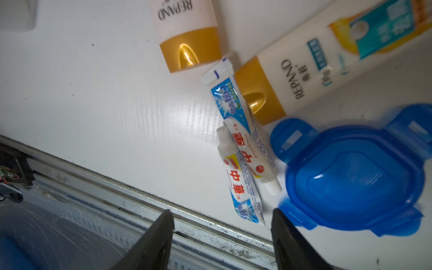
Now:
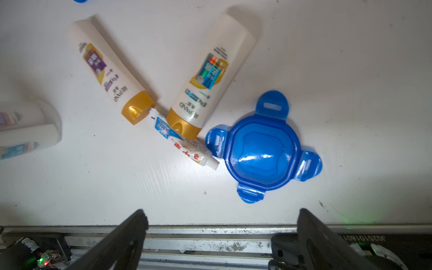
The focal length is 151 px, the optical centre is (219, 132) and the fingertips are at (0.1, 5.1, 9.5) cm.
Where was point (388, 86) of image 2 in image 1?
out of view
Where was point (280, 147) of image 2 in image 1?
[385, 190]
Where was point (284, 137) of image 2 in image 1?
[402, 181]
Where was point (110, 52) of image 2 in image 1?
out of view
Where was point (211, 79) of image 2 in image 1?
[379, 40]
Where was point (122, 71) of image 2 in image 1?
out of view
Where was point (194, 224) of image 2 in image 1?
[202, 213]
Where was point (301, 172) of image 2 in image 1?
[386, 226]
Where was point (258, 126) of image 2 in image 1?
[375, 149]
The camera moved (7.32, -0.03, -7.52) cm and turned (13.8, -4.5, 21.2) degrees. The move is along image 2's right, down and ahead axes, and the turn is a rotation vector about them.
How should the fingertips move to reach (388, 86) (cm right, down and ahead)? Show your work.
In image 1: out of view, so can't triangulate
Depth by eye ~ 14.3 cm
Right of the camera ~ 16.0 cm
Down from the camera ~ -4.0 cm
From the fingertips = (right, down, depth) - fingertips = (16.0, -4.0, 14.3) - (0.1, 5.1, 9.5) = (15.9, -9.1, 4.8) cm
Between the fingers? no
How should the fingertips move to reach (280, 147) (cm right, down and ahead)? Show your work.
In image 1: (385, 190)
Lens distortion: small
Without the rotation = (385, 190) rotated by (-13.8, 4.5, -21.2) degrees = (449, 161)
Parallax in x = 449 - 280 = 169 px
Pixels from centre = 449 - 219 = 230 px
Depth = (focal length * move right - pixels from centre * move ahead) / parallax = (151 * 7.32 - 230 * (-7.52)) / 169 = (1105.32 - (-1729.6)) / 169 = 2834.92 / 169 = 16.8 cm
Right of the camera = (x - centre x) * depth / focal length = (280 - 219) * 16.8 / 151 = 6.8 cm
Down from the camera = (y - centre y) * depth / focal length = (147 - 132) * 16.8 / 151 = 1.7 cm
From the fingertips = (right, down, depth) - fingertips = (6.8, 1.7, 16.8) - (0.1, 5.1, 9.5) = (6.7, -3.4, 7.3) cm
Between the fingers? no
